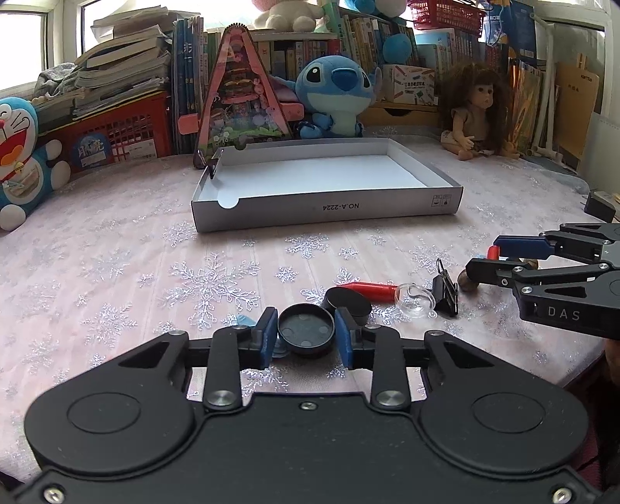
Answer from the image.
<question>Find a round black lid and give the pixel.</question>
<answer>(306, 328)</answer>
